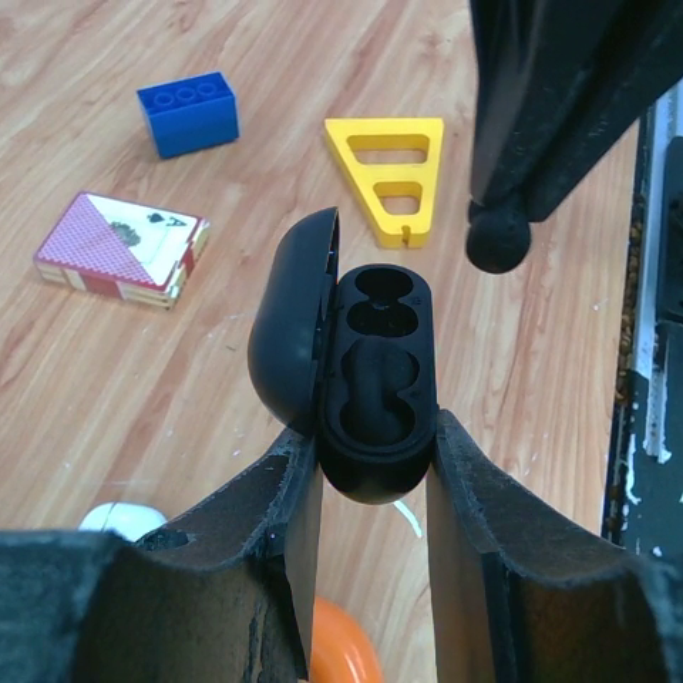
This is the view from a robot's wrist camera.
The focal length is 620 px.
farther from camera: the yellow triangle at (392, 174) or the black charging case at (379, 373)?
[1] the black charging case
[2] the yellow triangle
2
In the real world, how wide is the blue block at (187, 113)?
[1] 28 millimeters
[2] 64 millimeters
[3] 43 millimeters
2
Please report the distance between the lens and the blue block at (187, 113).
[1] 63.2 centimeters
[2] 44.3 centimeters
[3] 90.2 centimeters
2
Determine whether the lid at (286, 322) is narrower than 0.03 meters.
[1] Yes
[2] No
1
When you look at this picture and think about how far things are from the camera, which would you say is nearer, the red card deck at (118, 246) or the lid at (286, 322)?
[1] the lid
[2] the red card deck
1
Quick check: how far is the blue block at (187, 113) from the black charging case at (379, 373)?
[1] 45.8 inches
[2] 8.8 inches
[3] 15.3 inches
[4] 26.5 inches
3
